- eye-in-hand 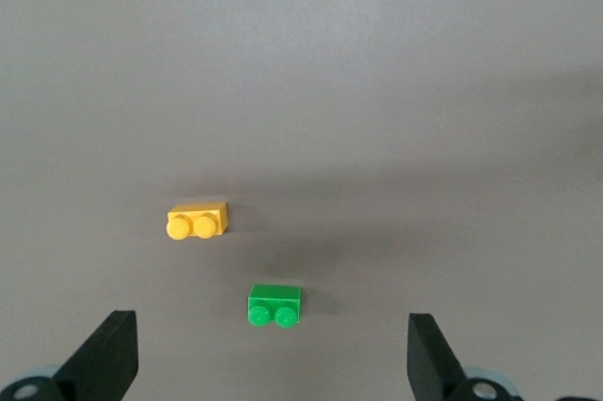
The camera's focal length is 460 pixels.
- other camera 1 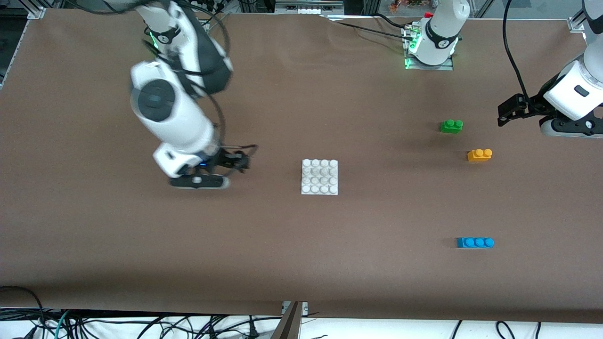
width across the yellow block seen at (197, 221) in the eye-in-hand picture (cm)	3.8
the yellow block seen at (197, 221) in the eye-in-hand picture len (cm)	6.9
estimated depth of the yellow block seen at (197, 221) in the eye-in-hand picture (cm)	52.8
